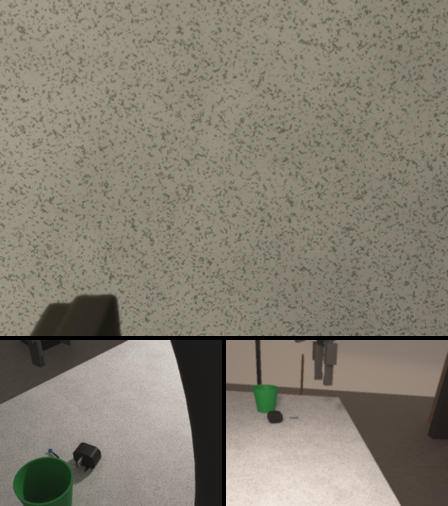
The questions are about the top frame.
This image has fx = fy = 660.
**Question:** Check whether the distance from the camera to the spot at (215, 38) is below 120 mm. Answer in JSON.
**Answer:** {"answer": false}

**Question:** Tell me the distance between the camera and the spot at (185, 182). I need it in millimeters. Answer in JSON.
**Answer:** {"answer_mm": 270}

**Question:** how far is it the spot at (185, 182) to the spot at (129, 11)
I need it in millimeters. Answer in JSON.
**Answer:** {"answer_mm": 71}

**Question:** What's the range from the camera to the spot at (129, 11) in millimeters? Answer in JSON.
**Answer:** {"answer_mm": 249}

